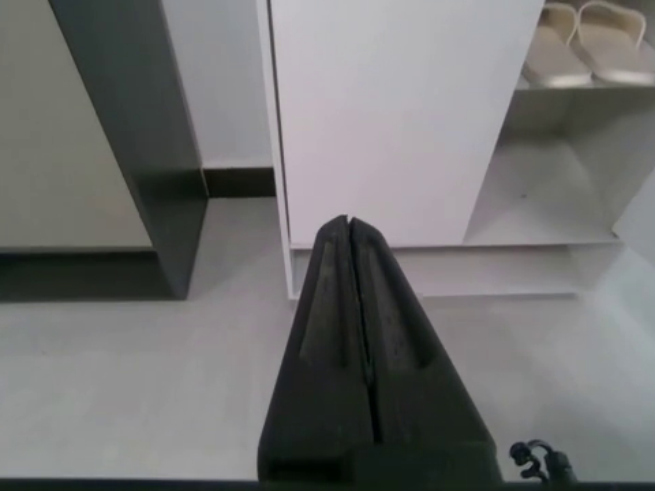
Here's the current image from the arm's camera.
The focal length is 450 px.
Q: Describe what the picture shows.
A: A black gripper points across a pale floor towards a white cabinet with footwear on an upper shelf, with a dark-sided piece of furniture on the left.
Q: Please compute the straight-line distance between the spot at pixel <622, 30> and the floor seen at <82, 368>.
A: around 36.4 in
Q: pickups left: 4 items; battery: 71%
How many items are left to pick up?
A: There are 4 items left to pick up.
Q: Quick one: depth of the floor seen at <82, 368>?
A: around 27.6 in
Q: In this picture, how far from the camera is the spot at pixel <229, 263>?
A: around 32.6 in
Q: Depth reading at the spot at pixel <564, 40>?
A: around 23.1 in
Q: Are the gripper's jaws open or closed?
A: Closed together
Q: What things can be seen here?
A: A black gripper, a white cabinet, a dark-sided cabinet, a pair of light slippers and a pale floor are in view.
